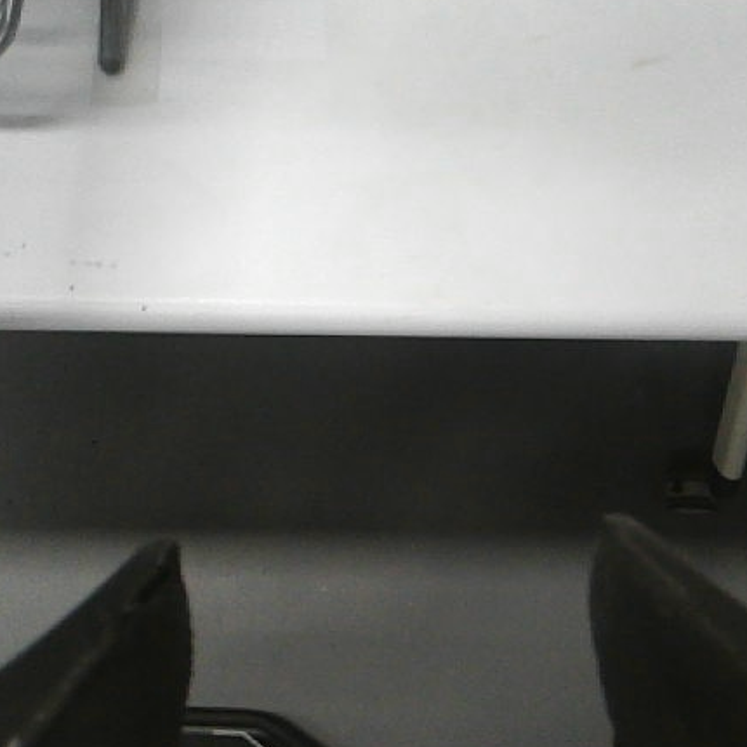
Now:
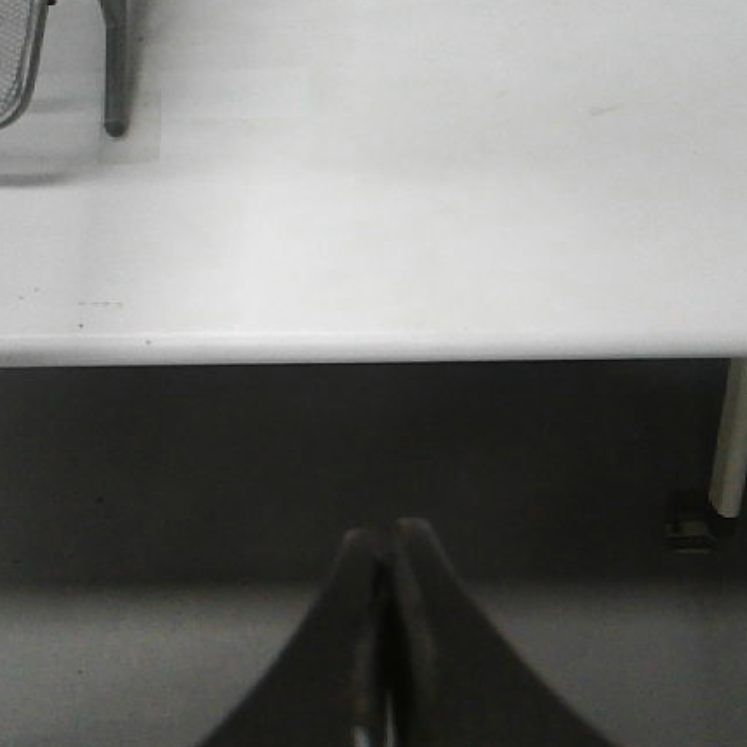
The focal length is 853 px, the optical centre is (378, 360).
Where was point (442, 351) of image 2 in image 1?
[464, 327]
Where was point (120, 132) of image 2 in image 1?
[116, 70]
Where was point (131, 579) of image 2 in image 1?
[125, 522]
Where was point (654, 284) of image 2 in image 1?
[697, 259]
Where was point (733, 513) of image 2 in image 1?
[737, 475]
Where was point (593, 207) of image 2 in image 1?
[634, 171]
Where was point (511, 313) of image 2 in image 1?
[541, 287]
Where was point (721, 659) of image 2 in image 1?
hidden
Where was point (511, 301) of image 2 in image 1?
[541, 274]
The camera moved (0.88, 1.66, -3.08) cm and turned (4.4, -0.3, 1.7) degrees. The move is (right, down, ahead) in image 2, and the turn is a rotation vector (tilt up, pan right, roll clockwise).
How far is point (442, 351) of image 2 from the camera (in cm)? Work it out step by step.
Same point in image 1: (464, 327)
Lens distortion: small
Corrected for the turn = (464, 327) rotated by (-4.4, 0.3, -1.7) degrees = (468, 390)
Shift in y = 390 - 351 = 39 px
Pixels from centre = 390 - 360 = 30 px
Depth = (focal length × move down - pixels from centre × move ahead) / shift = (853 × 1.66 - 30 × (-3.08)) / 39 = (1415.98 - (-92.4)) / 39 = 1508.38 / 39 = 38.7 cm
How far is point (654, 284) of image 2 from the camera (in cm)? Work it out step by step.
Same point in image 1: (697, 259)
Lens distortion: small
Corrected for the turn = (697, 259) rotated by (-4.4, 0.3, -1.7) degrees = (698, 315)
Shift in x = 698 - 654 = 44 px
Pixels from centre = 698 - 378 = 320 px
Depth = (focal length × move right - pixels from centre × move ahead) / shift = (853 × 0.88 - 320 × (-3.08)) / 44 = (750.64 - (-985.6)) / 44 = 1736.24 / 44 = 39.5 cm
